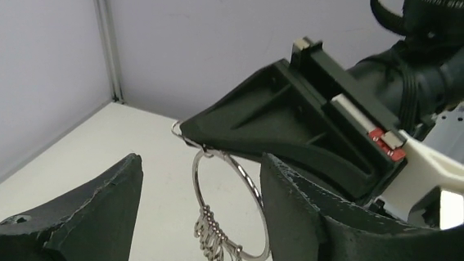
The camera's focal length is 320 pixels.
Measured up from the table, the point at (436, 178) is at 40.2 centimeters.
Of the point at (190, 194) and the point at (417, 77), the point at (417, 77) is higher.
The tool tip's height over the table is 41.6 centimeters.
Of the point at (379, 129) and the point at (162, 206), the point at (379, 129) is higher.
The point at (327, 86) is 41.8 centimeters above the table.
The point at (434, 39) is 44.4 centimeters above the table.
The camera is 51.7 centimeters above the table.
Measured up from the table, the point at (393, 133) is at 41.3 centimeters.
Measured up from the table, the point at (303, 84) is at 41.6 centimeters.
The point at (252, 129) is 39.1 centimeters above the table.
